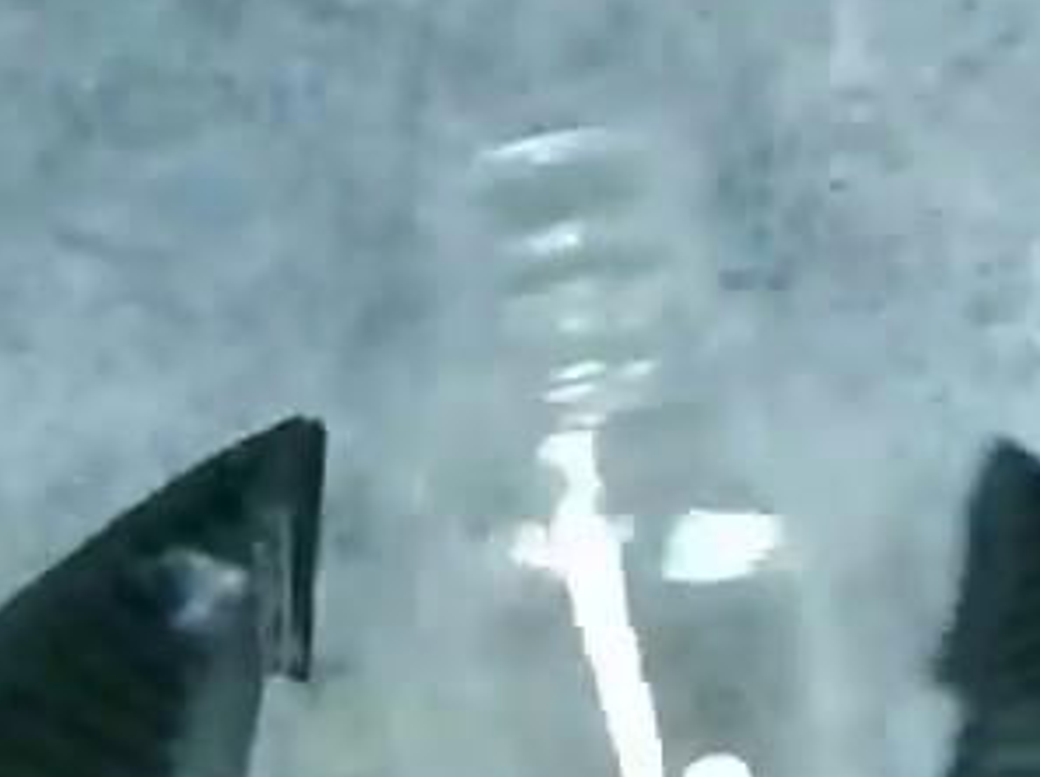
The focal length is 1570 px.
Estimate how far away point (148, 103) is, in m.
0.126
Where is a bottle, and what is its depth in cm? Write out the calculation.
Position in the image: (621, 729)
Opposite edges: (404, 627), (813, 547)
Size in pixels = √((813 - 404)² + (627 - 547)²) = 417 px
True size ≈ 3.7 cm
Distance = focal length · true size / size in pixels = 1570 · 3.7 / 417 = 13.9 cm
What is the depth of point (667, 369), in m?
0.135
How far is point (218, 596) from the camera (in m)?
0.104
